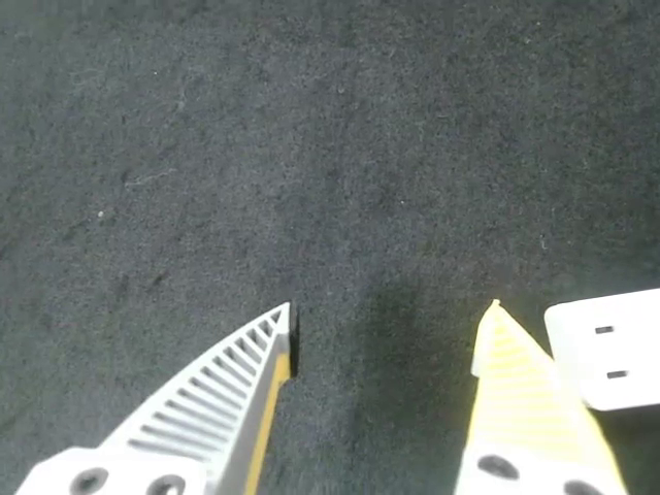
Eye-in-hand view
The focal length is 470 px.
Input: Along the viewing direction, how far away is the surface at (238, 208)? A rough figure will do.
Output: 171 millimetres
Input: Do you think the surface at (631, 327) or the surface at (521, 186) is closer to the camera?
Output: the surface at (631, 327)
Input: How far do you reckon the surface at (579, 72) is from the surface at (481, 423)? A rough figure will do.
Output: 134 millimetres
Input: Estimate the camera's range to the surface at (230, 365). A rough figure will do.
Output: 102 millimetres
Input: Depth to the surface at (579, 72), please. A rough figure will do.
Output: 162 millimetres
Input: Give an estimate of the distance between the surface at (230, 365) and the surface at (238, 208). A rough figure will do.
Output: 81 millimetres
